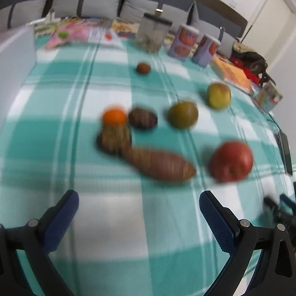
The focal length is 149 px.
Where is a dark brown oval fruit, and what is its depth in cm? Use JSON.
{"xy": [143, 118], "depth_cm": 19.4}
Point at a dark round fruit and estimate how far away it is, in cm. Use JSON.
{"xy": [113, 139], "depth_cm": 16.3}
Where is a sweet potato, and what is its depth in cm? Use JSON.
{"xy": [161, 163], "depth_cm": 15.3}
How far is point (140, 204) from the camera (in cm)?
15.9
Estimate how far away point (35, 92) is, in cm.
19.7
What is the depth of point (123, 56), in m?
0.316
